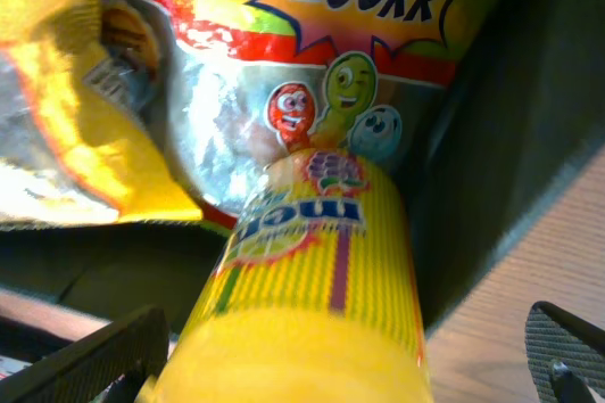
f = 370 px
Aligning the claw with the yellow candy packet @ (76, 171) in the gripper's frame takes 7.3 centimeters to the left and 3.6 centimeters up.
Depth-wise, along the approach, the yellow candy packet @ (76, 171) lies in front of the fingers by 2.2 centimeters.
